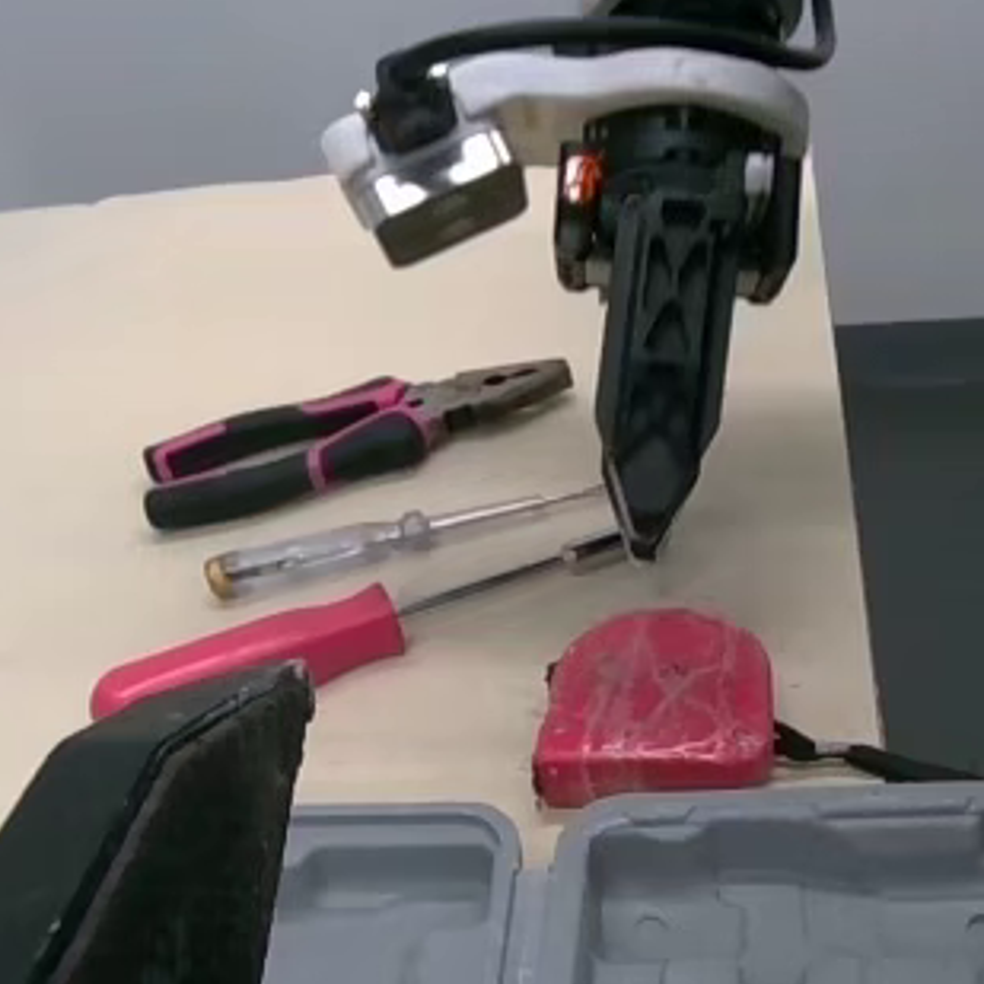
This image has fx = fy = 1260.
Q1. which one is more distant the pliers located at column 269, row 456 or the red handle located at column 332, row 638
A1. The pliers.

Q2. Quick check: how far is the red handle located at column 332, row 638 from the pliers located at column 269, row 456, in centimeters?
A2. 12.7 centimeters.

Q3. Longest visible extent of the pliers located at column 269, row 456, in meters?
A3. 0.153 meters.

